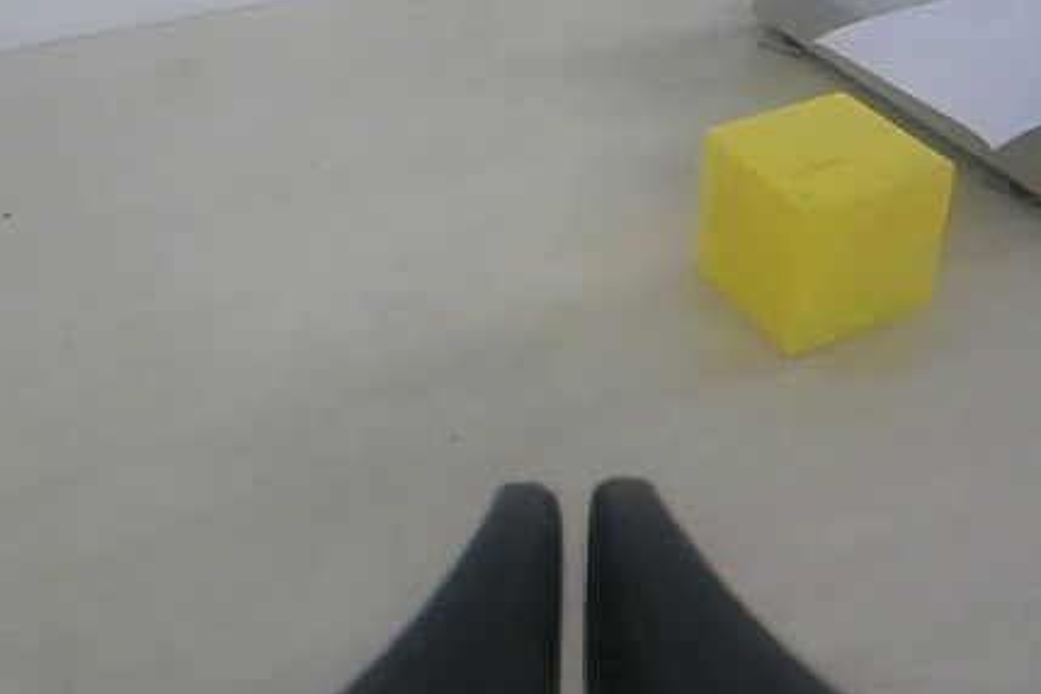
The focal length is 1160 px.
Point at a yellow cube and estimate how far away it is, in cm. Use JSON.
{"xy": [821, 202], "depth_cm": 36.9}
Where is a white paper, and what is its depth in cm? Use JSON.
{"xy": [1015, 57], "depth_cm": 49.8}
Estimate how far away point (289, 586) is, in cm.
32.7
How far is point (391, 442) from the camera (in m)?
0.371
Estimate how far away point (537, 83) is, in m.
0.566
